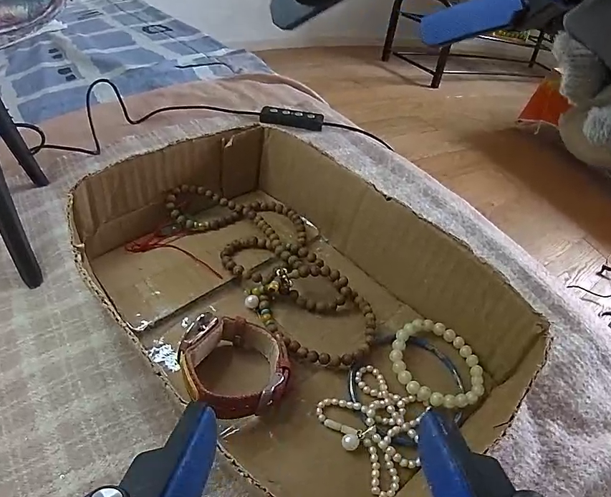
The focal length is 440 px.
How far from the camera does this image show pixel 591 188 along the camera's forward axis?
49.99 inches

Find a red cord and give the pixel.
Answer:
[169, 243]

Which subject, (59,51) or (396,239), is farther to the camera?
(59,51)

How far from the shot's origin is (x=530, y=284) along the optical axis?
327mm

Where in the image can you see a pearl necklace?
(373, 429)

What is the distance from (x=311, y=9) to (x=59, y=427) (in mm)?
228

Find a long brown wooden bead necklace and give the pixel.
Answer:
(312, 287)

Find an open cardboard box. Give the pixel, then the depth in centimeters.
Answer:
(455, 250), 25.2 centimeters

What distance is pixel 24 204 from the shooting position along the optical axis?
33.1 centimetres

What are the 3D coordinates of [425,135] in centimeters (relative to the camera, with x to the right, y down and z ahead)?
(36.6, -35.5, 129.8)

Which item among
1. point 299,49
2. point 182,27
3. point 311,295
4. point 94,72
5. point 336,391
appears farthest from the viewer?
point 299,49

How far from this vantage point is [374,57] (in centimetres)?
187.9

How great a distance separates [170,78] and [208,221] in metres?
0.379

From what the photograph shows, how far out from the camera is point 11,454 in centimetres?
17.7

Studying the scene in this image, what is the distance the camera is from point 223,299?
27.0 centimetres

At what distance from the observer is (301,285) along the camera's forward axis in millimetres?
289

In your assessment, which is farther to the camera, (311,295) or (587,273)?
(587,273)

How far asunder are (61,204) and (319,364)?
0.845 ft

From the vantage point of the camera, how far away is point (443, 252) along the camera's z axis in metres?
0.258

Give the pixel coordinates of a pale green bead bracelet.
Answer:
(437, 361)

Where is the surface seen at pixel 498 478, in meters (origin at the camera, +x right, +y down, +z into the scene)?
(0.041, 0.047, 0.077)

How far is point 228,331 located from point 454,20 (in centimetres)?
20.1

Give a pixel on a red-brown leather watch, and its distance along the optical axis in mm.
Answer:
(241, 371), 234 mm
